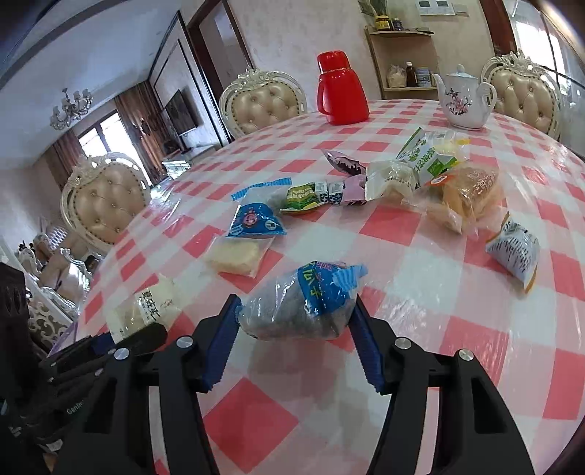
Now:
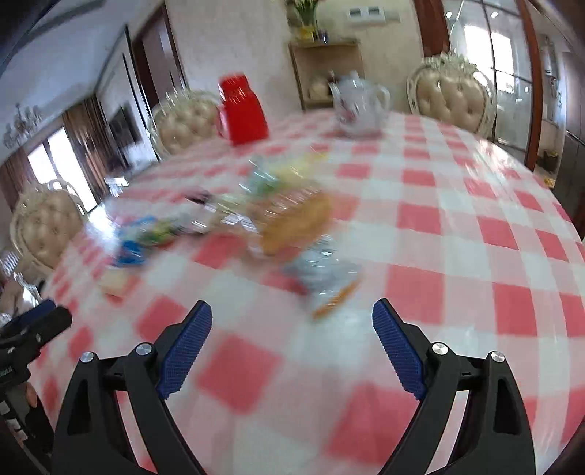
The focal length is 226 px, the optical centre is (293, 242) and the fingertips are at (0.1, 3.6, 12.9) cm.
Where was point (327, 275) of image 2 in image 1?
[531, 253]
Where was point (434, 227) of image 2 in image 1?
[564, 223]
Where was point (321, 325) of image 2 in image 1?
[527, 303]
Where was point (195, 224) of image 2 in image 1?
[358, 191]
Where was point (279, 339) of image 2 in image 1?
[497, 319]
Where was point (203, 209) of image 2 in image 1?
[363, 177]
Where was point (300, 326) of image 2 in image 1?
[514, 305]
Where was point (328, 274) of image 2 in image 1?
[533, 253]
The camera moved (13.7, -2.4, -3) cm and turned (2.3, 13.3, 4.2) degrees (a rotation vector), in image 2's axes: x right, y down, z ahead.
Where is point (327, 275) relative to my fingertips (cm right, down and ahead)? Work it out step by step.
In image 1: (531, 253)
Lens distortion: too large to triangulate
Depth ≈ 17.3 cm
Right of the camera = (x - centre x) * depth / focal length = (327 - 293) * 17.3 / 226 = 2.6 cm
Down from the camera = (y - centre y) * depth / focal length = (275 - 242) * 17.3 / 226 = 2.5 cm
Offset = (right, down, depth) - fingertips = (2.6, 2.5, 17.3) - (0.1, 3.6, 12.9) = (2.5, -1.1, 4.4) cm
If I closed now, would that point be between the fingertips? no
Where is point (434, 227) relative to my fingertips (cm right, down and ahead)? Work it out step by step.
In image 1: (564, 223)
Lens distortion: too large to triangulate
Depth ≈ 22.0 cm
Right of the camera ≈ 16.1 cm
Down from the camera ≈ -1.7 cm
Offset = (right, down, depth) - fingertips = (16.1, -1.7, 22.0) - (0.1, 3.6, 12.9) = (16.0, -5.3, 9.1) cm
If I closed now, would that point be between the fingertips? no
